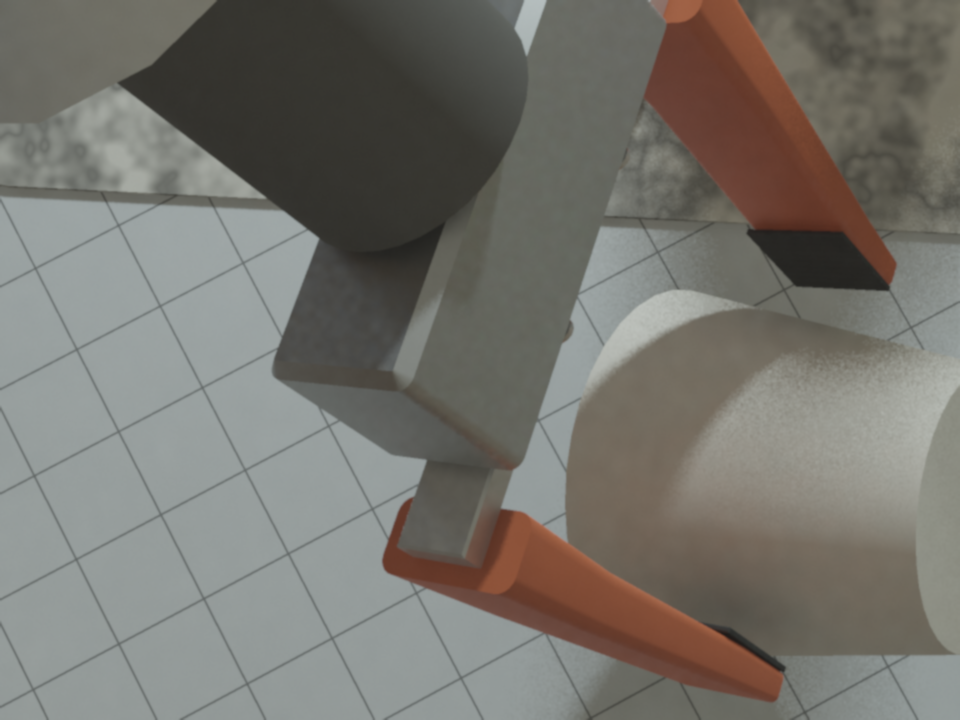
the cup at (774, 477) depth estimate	39 cm
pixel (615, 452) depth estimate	40 cm
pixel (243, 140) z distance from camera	27 cm
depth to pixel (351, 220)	28 cm
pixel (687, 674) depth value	37 cm
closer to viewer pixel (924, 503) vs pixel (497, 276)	pixel (497, 276)
